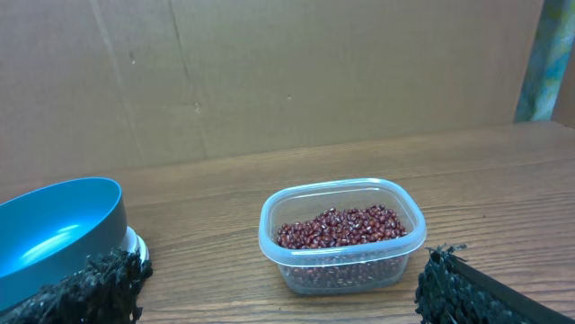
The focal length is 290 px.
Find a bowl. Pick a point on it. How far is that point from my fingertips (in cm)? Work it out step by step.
Where the fingertips would meet: at (284, 267), depth ≈ 9.5 cm
Bowl: at (346, 269), depth ≈ 26.4 cm
Ahead = object depth - fingertip depth = 26.4 - 9.5 = 16.9 cm
Right of the fingertips ≈ 5.6 cm
Down from the fingertips ≈ 6.4 cm
Total distance = √(ahead² + right² + down²) = √(16.9² + 5.6² + 6.4²) = 18.9 cm
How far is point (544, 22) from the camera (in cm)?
54.6
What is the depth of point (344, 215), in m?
0.33
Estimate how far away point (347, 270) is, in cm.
26.5
